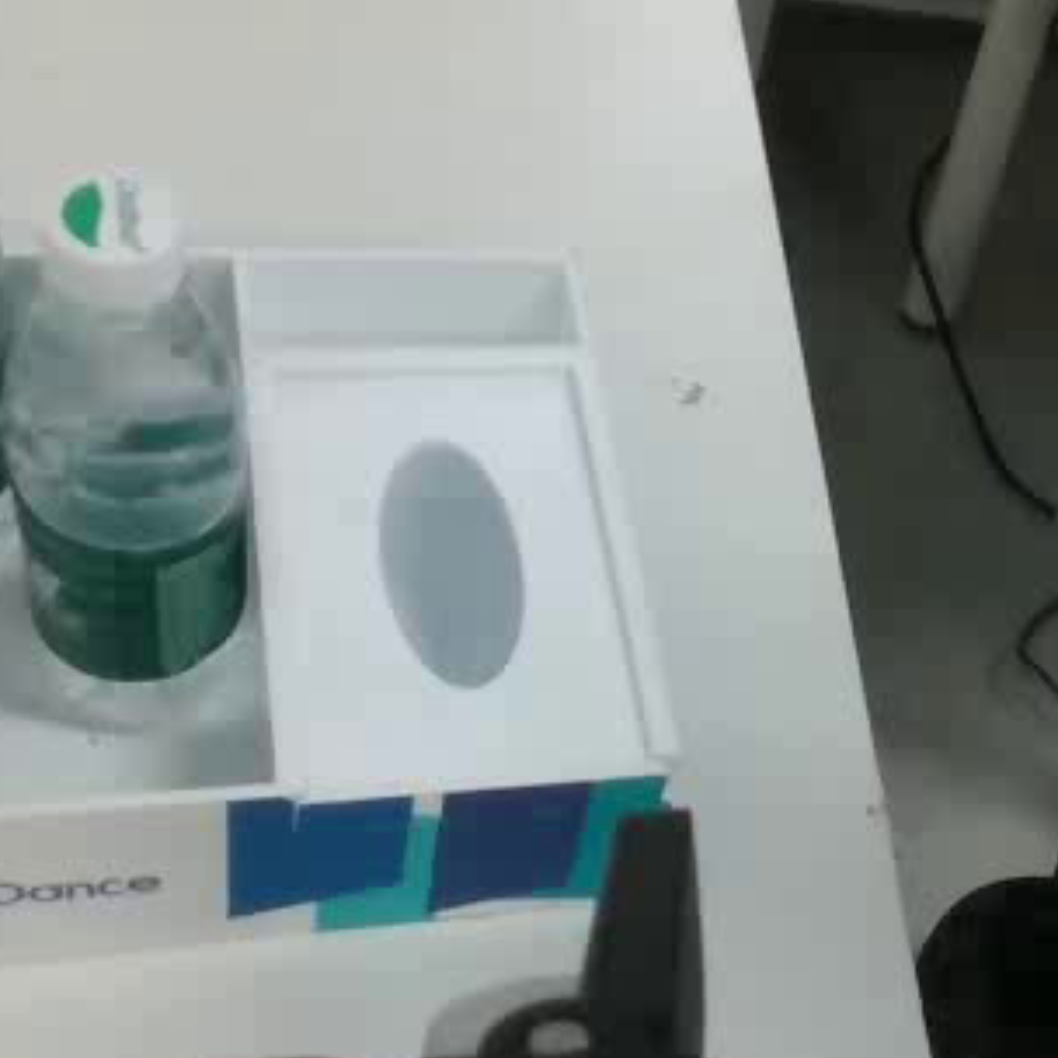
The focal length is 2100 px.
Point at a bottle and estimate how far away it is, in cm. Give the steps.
Pixel: (127, 461)
Opposite edges: (11, 464), (240, 439)
Size in the image = sqrt((240 - 11)^2 + (464 - 439)^2) = 230 px
Physical size ≈ 5.8 cm
Depth = focal length * physical size / size in the image = 2100 * 5.8 / 230 = 53.0 cm
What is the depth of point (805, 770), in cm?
69.7
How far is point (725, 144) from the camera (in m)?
0.876
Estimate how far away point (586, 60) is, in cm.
88.5
